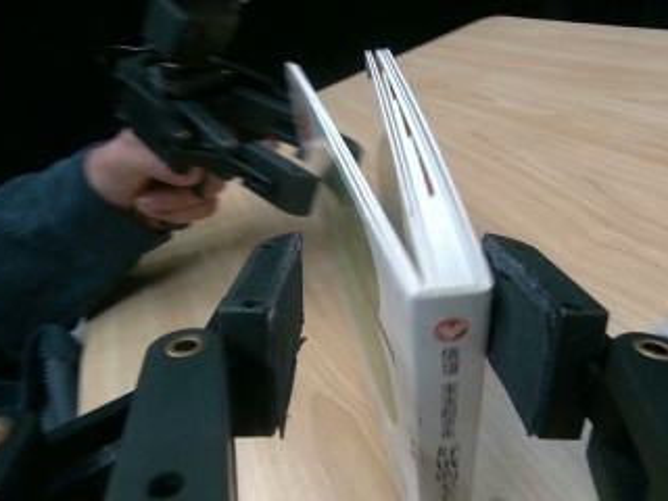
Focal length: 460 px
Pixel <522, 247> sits 3.7 inches from the camera.
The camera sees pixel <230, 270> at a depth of 13.2 inches.
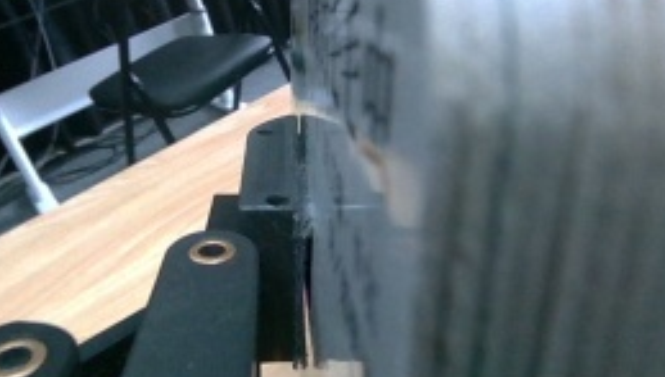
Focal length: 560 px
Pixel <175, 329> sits 2.6 inches from the camera.
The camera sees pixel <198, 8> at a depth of 73.9 inches.
